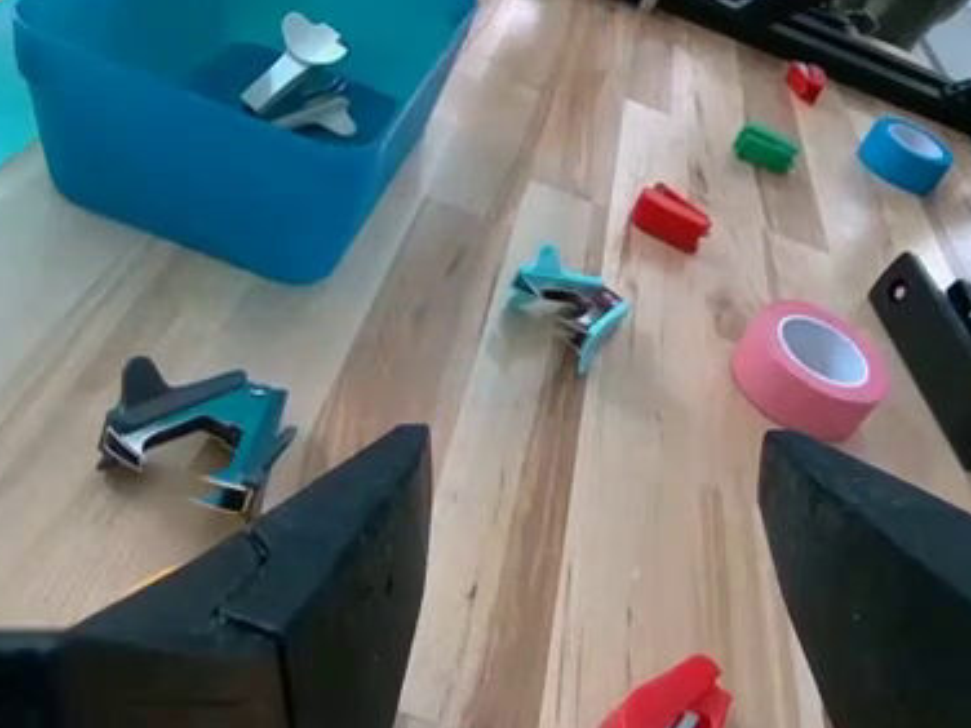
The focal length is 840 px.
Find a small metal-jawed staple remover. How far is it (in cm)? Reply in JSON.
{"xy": [223, 406], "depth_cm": 24.4}
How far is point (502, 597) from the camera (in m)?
0.248
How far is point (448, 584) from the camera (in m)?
0.245
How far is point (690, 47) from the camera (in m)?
0.660
